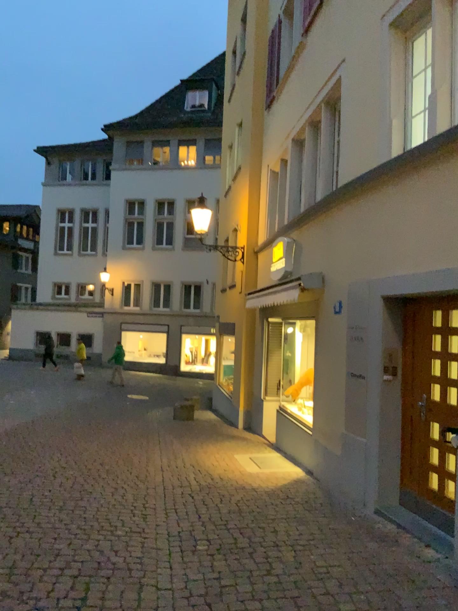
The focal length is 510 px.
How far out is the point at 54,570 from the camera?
3195 mm

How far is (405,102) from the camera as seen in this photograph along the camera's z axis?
476 cm

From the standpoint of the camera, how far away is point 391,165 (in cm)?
468

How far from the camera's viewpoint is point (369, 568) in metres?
3.44

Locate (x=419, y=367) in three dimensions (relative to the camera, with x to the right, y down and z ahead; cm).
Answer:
(176, 63, 464)

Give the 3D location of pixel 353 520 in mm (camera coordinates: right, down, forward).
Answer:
(1088, 1926, 4410)

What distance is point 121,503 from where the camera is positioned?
15.1ft

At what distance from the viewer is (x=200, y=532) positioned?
404cm

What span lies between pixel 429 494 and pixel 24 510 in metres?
3.45

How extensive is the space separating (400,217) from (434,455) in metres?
2.13

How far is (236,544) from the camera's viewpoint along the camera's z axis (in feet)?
12.5

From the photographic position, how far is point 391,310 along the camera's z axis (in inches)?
196

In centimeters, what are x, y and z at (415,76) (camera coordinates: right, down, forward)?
(173, -205, 468)

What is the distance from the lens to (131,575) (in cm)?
324
